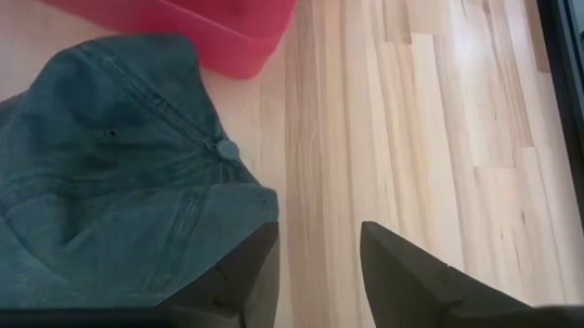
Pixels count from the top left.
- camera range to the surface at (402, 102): 302 mm.
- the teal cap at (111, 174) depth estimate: 204 mm.
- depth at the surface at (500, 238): 295 mm.
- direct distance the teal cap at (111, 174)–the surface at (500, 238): 303 mm.
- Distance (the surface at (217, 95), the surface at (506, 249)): 271 mm.
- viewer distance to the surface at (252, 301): 60 mm.
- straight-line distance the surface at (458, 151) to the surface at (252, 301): 291 mm.
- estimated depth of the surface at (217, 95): 263 mm.
